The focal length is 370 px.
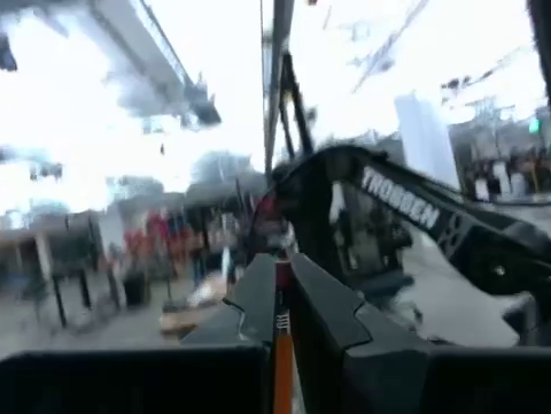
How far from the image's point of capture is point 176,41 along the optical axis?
132.80 inches

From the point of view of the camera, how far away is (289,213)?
0.474 m

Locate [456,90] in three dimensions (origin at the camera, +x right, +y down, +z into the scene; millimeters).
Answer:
(1951, -1261, 4114)

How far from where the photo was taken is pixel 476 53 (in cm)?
400.0

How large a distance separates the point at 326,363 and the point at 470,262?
0.318 meters

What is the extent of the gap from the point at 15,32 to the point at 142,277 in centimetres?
294.1

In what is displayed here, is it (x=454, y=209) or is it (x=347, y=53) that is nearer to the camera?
(x=454, y=209)

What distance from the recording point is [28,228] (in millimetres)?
4234

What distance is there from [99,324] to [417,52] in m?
4.915

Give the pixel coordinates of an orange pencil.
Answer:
(284, 344)

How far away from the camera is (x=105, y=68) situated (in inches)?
145.94

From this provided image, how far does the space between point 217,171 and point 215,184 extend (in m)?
0.160

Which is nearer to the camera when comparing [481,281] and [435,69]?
[481,281]

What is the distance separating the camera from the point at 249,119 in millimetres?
4498

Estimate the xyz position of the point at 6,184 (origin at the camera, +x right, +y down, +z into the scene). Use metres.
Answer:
(-3.057, -0.255, 4.038)

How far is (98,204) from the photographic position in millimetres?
4419

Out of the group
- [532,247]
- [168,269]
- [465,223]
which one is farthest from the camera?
[168,269]

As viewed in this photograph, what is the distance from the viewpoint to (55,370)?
3.3cm
